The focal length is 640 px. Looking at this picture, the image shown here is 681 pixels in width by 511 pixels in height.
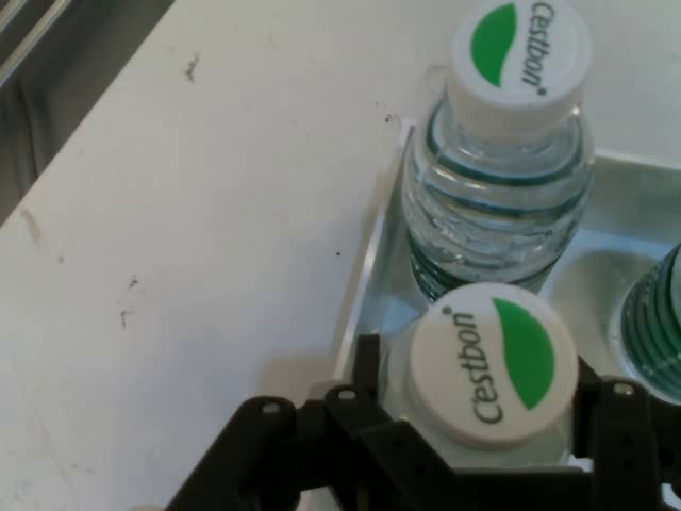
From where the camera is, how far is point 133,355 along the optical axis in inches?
13.49

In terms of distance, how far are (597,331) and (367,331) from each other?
110 mm

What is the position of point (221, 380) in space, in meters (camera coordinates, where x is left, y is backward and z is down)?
(0.061, -0.331, 0.065)

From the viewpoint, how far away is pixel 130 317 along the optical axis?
0.349 m

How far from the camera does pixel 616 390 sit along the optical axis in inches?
5.50

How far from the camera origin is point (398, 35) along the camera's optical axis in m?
0.377

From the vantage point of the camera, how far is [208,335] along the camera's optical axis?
1.113 feet

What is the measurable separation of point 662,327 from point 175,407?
0.750ft

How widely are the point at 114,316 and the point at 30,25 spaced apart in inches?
10.60

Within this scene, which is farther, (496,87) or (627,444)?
(496,87)

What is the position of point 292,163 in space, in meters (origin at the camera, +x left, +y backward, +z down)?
(0.028, -0.362, -0.052)

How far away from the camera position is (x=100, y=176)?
0.379 m

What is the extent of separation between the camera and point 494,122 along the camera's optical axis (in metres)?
0.154

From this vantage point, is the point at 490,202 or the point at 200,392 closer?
the point at 490,202

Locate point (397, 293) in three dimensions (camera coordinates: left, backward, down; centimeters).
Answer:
(-2.9, -32.7, 2.0)

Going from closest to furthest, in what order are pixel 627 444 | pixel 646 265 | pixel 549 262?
pixel 627 444, pixel 549 262, pixel 646 265

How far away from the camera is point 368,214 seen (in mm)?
346

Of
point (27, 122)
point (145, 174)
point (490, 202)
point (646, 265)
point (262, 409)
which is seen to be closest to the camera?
point (262, 409)

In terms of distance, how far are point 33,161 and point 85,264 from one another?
364 millimetres

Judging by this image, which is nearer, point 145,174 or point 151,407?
point 151,407

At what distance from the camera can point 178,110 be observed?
0.384m

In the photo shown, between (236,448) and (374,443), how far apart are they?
2.6 cm

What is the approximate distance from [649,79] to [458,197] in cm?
21.6
